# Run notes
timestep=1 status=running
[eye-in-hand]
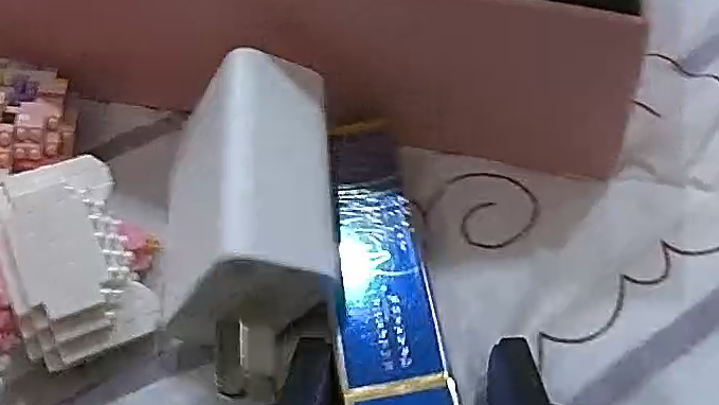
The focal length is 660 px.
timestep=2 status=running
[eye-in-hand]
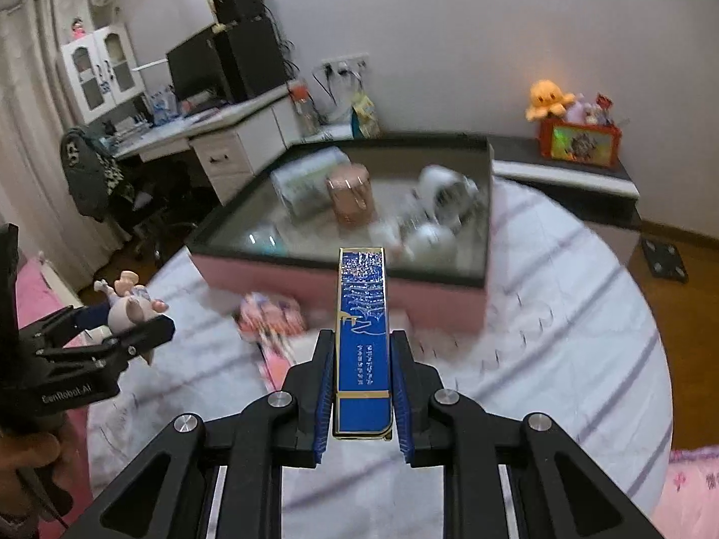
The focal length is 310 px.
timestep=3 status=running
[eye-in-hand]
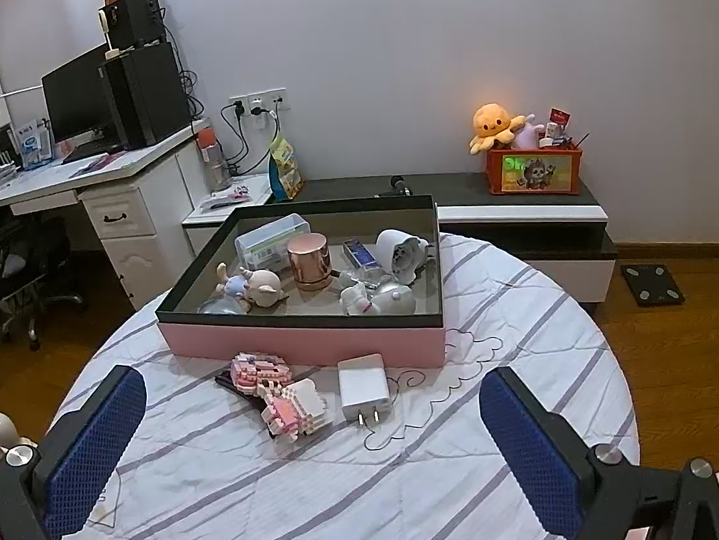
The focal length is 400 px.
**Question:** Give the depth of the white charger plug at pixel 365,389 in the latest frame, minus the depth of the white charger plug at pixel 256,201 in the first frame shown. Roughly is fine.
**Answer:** 20 cm

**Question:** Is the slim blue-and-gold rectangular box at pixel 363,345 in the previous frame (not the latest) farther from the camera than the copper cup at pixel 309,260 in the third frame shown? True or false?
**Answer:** False

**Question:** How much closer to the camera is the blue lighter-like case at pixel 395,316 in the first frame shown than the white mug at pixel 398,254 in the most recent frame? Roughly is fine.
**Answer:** 32 cm

